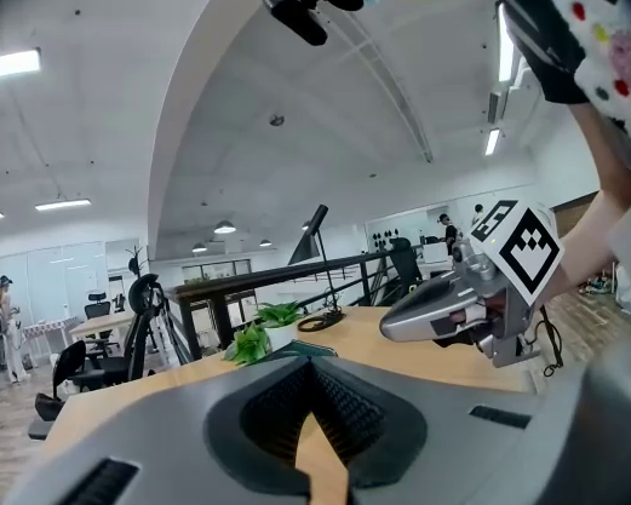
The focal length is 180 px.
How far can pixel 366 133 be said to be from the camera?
3.673m

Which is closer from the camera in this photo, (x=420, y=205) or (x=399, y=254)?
(x=399, y=254)

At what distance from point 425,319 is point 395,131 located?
4834mm

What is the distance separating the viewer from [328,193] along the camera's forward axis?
19.632 feet

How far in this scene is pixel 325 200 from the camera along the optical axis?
20.115ft

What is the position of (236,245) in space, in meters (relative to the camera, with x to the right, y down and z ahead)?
(-2.781, -0.280, 6.176)

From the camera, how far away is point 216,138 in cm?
290.5

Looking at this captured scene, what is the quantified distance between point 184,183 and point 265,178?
2024 millimetres

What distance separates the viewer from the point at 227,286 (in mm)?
768

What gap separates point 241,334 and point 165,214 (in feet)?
19.267

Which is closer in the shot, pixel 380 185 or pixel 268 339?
pixel 268 339

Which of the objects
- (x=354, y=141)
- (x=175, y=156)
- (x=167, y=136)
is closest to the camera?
(x=167, y=136)

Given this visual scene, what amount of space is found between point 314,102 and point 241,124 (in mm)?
1300

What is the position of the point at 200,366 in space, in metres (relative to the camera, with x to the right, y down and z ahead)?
(-0.371, 0.360, 0.464)

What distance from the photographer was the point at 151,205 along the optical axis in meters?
2.021

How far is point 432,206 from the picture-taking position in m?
5.003

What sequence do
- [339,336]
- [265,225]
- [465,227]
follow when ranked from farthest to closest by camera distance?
[265,225] > [465,227] > [339,336]

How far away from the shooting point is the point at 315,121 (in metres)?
3.119

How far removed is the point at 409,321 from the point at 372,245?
20.199ft

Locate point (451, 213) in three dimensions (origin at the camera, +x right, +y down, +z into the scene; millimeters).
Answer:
(4120, -1240, 4810)

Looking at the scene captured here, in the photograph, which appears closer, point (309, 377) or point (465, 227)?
point (309, 377)

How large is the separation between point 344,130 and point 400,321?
4289mm

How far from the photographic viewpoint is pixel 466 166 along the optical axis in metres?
4.295
